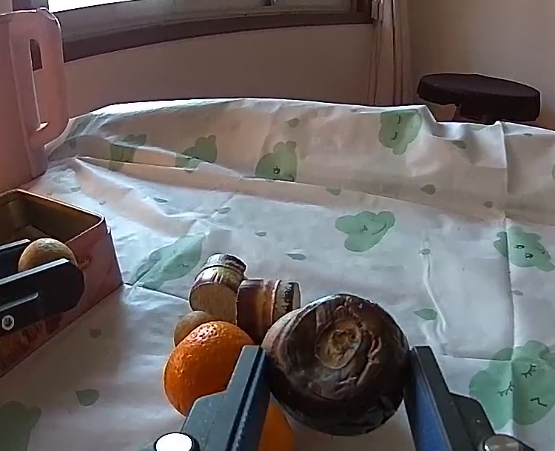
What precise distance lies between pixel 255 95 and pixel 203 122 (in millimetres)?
1365

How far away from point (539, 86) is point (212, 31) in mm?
1690

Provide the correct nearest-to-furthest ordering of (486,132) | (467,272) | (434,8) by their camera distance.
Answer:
(467,272), (486,132), (434,8)

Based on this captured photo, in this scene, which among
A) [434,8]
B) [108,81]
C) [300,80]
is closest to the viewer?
[108,81]

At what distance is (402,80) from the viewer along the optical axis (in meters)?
2.304

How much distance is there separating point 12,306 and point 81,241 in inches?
5.69

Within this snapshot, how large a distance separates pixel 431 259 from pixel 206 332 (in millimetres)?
177

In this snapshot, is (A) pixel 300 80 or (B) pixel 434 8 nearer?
(A) pixel 300 80

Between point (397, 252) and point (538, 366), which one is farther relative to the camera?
point (397, 252)

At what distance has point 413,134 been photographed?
414mm

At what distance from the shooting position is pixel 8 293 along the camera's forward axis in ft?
0.429

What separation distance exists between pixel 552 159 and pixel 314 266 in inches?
9.73

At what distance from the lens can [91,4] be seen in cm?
126.5

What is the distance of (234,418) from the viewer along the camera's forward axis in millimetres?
86

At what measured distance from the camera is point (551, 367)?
7.70 inches

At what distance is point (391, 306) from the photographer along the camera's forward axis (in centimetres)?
26.1

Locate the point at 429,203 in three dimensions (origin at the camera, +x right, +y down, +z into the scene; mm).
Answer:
(132, -20, 380)

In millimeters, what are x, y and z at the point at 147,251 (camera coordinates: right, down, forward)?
(-99, 19, 336)

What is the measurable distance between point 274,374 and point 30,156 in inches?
20.47

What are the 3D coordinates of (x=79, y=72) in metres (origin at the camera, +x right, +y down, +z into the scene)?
(-0.607, -0.460, 1.228)

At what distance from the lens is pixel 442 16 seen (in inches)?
87.83

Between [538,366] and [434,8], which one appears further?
[434,8]

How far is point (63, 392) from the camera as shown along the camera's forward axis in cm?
20.9
